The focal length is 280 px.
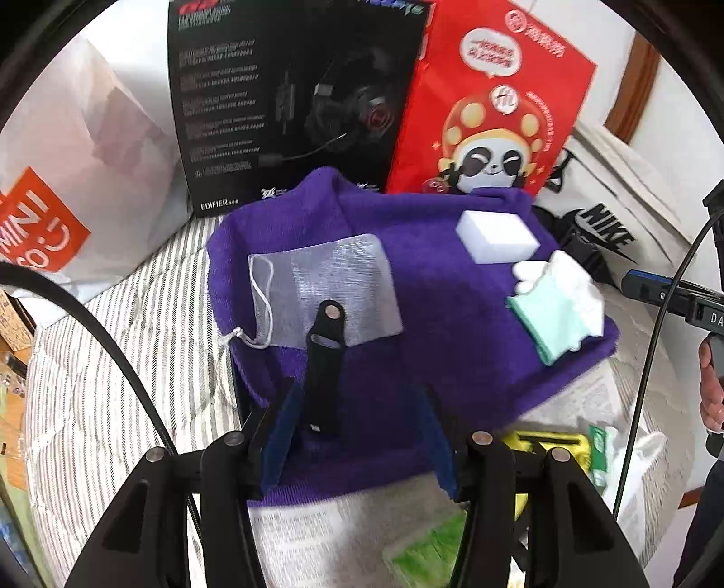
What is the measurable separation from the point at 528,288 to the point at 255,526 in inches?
11.08

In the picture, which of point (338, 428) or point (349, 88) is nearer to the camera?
point (338, 428)

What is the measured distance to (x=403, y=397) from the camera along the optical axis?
173 mm

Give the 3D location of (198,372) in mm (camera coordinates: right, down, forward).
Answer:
(-110, 41, 168)

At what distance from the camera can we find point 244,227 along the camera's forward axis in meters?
0.200

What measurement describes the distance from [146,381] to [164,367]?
0.019m

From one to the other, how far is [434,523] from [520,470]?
10.6 cm

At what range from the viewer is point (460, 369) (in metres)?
0.189

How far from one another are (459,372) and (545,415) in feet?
0.294

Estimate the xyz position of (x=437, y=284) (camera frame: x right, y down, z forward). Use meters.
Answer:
(0.068, -0.025, 0.229)

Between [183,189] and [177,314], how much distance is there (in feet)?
0.426

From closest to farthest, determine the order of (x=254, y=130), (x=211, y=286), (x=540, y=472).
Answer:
(x=540, y=472) → (x=211, y=286) → (x=254, y=130)

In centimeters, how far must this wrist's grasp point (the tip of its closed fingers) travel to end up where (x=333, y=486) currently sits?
5.1

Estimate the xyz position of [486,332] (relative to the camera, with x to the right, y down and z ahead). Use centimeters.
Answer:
(10.6, 1.5, 21.0)

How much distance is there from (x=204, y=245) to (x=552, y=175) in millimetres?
441

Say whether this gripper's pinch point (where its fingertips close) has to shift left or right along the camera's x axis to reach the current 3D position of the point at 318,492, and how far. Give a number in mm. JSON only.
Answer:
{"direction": "left", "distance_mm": 18}

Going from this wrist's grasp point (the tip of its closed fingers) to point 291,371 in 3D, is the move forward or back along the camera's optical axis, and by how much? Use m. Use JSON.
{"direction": "forward", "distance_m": 0.042}

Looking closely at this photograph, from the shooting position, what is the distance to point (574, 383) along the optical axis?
194 mm

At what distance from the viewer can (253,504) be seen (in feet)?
0.397

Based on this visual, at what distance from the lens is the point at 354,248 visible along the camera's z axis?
0.706ft

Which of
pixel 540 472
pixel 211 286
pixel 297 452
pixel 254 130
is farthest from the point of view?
pixel 254 130

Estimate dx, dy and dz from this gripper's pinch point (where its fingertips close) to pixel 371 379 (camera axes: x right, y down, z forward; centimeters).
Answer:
(0.9, 0.8, 4.7)

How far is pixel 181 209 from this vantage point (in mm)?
223

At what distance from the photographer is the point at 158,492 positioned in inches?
1.89

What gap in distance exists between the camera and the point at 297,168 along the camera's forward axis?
0.769 ft

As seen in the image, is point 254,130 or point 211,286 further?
point 254,130
